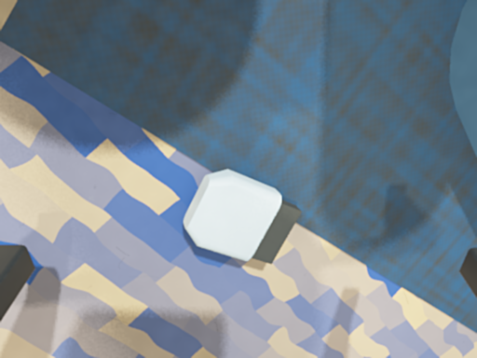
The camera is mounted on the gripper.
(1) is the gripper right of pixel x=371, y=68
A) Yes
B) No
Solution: B)
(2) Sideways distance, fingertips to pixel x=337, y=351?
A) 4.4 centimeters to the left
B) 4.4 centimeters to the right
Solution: B)
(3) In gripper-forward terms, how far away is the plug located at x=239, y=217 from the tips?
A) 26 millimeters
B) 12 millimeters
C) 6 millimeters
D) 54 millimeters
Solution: A)
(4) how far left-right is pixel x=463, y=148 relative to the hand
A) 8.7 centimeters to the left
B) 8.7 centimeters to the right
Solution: B)
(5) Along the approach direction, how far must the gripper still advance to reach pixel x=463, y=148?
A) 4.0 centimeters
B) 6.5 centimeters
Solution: B)
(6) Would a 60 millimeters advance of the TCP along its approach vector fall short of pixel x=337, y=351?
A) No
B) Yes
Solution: A)
